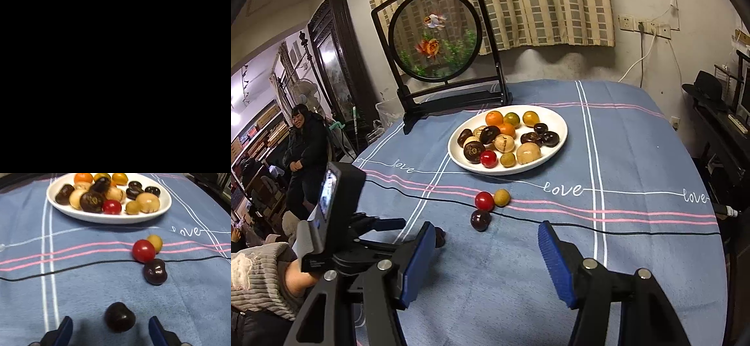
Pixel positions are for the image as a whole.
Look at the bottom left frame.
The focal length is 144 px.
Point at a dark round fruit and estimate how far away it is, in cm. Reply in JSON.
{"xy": [120, 317], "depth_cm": 13.4}
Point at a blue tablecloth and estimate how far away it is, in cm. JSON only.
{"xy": [5, 308], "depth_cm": 14.0}
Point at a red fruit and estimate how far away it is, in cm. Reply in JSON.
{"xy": [143, 250], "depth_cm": 17.8}
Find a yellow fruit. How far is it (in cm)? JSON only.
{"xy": [155, 242], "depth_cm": 19.1}
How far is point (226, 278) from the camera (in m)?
0.19
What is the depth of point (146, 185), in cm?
29.1
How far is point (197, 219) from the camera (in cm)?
25.9
